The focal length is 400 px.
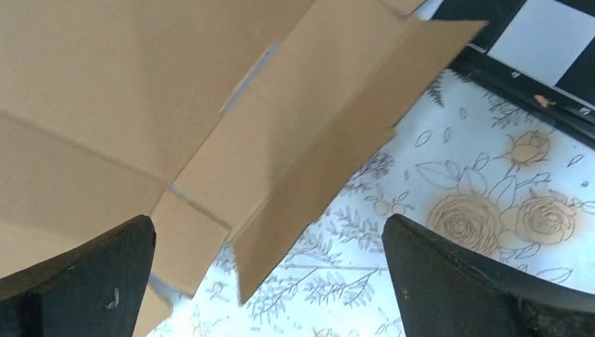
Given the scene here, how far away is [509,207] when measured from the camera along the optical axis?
0.761ft

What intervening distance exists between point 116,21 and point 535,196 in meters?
0.242

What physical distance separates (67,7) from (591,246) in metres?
0.288

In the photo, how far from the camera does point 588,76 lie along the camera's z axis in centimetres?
20.3

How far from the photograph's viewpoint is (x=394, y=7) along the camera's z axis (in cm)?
24.1

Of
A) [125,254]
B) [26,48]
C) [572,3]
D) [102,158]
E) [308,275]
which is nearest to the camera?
[125,254]

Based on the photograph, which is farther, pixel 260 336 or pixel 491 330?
pixel 260 336

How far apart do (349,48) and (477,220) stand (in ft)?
0.418

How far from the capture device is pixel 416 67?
231 millimetres

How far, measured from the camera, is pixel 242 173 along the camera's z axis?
27.8 cm

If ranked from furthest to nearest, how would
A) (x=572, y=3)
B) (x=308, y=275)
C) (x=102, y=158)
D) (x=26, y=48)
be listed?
(x=308, y=275), (x=102, y=158), (x=572, y=3), (x=26, y=48)

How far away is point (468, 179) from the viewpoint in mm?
241

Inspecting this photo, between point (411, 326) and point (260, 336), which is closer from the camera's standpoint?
point (411, 326)

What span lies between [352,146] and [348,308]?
0.354 feet

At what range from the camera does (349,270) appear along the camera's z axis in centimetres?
26.7

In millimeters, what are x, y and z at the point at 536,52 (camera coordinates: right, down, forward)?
(121, -59, 212)

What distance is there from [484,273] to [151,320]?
29.9cm

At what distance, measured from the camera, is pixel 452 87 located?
245 millimetres

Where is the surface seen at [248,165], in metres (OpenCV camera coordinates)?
(-0.034, -0.002, 0.277)

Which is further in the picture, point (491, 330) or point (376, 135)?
point (376, 135)

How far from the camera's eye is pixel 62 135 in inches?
8.68

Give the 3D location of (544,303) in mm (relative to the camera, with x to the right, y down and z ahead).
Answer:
(40, 22, 68)

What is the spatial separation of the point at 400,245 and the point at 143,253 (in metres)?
0.085
